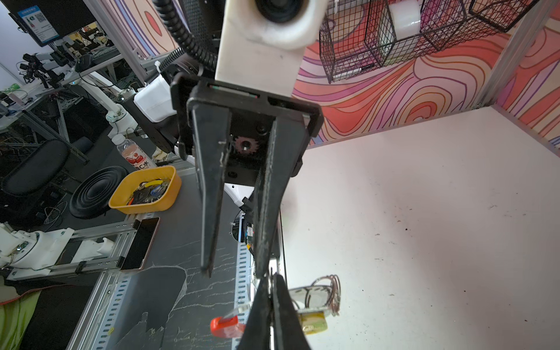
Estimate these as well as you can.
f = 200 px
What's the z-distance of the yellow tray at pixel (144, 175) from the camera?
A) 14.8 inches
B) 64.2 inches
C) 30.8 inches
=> C
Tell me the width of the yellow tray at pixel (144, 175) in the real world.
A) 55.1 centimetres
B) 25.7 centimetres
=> B
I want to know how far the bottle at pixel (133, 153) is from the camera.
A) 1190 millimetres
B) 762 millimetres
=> B
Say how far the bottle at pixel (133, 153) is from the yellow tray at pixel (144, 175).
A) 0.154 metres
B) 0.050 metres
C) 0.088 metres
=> C
